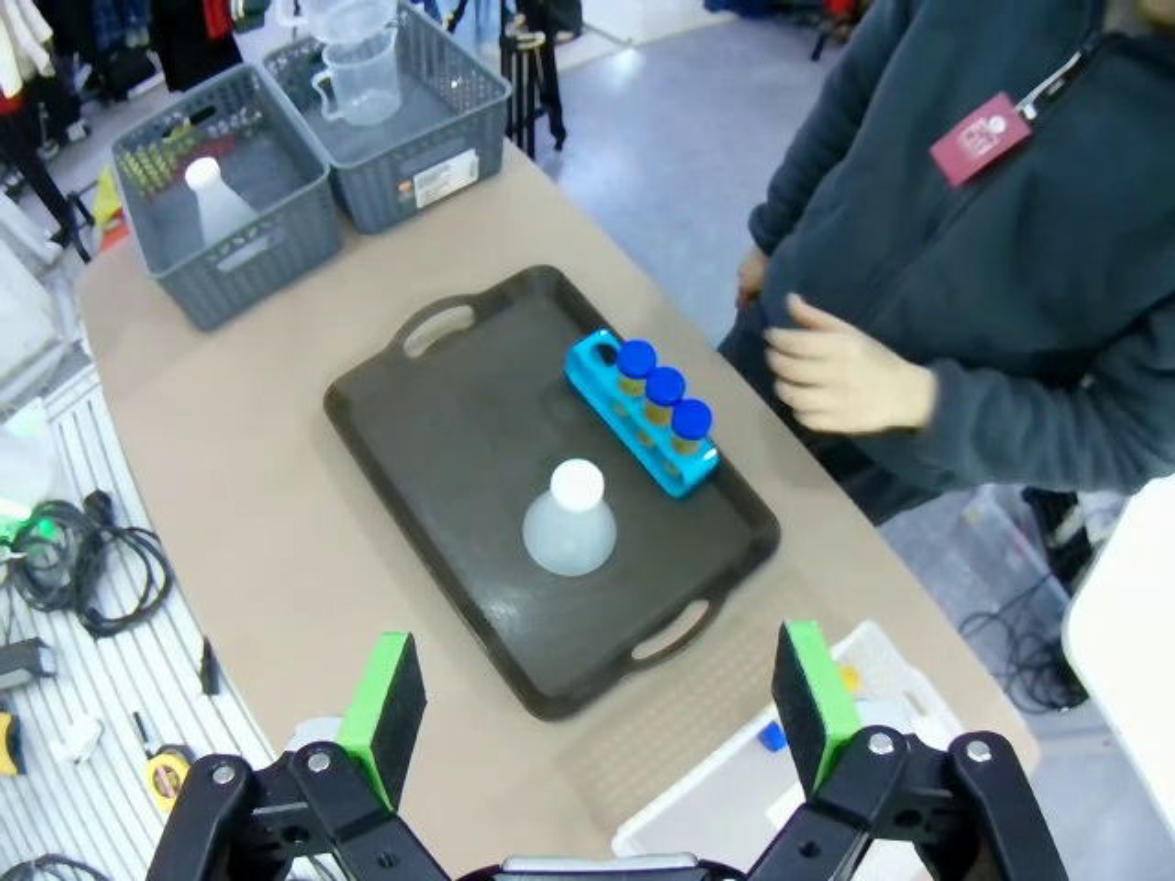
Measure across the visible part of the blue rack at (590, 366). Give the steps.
Real size ≈ 17.2 cm
Opposite edges: (579, 342), (700, 480)
Apparent size = √((700 − 579)² + (480 − 342)²) = 184 px
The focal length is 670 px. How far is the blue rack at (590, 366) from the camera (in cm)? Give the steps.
Depth = focal length × real size / apparent size = 670 × 17.2 / 184 = 62.6 cm
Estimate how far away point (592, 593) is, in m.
0.59
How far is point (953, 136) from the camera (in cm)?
41.9
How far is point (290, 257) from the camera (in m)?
0.67
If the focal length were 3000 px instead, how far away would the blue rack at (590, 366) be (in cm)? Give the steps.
Depth = focal length × real size / apparent size = 3000 × 17.2 / 184 = 280.4 cm
